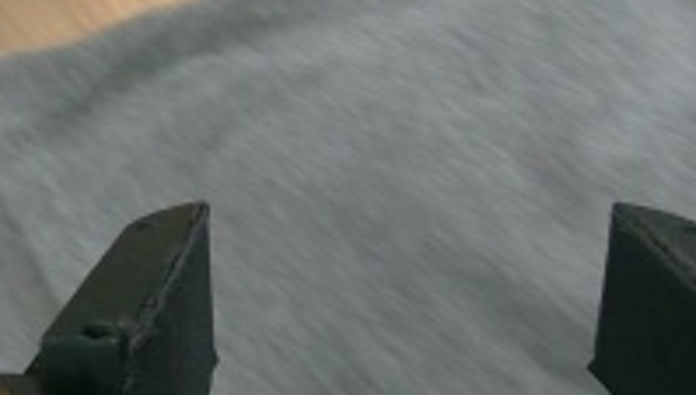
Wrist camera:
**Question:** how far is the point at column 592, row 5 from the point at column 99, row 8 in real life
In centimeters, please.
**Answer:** 14.9

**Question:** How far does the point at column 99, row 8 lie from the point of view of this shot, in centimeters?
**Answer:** 23.8

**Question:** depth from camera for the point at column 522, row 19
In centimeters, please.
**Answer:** 22.0

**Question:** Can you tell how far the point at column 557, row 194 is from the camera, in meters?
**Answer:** 0.190

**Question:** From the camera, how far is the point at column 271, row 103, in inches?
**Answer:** 8.6

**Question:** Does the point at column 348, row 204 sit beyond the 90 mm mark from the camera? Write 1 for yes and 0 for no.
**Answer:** 1

